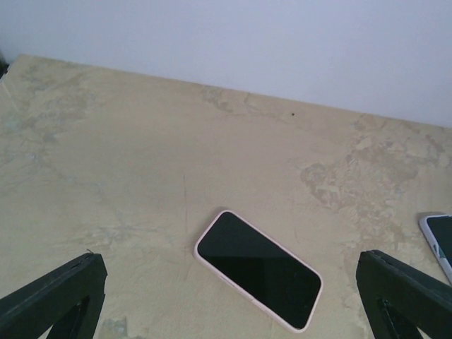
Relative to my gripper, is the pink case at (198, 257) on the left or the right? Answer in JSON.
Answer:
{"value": "left"}
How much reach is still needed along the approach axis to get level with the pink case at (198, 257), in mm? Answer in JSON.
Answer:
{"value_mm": 165}
